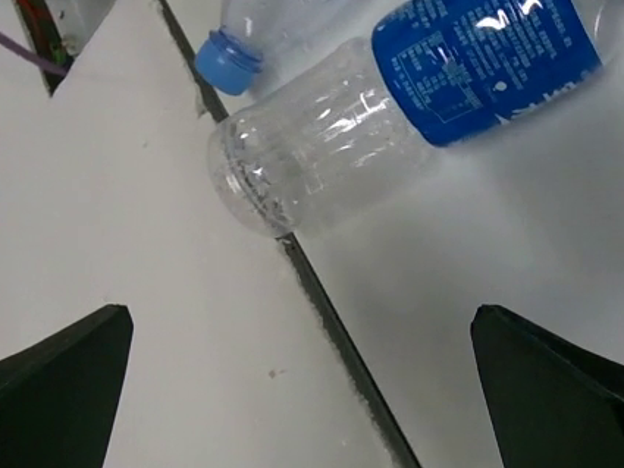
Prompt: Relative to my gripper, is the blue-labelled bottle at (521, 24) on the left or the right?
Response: Should be right.

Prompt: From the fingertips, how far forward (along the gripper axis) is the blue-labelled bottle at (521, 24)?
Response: Roughly 0.098 m.

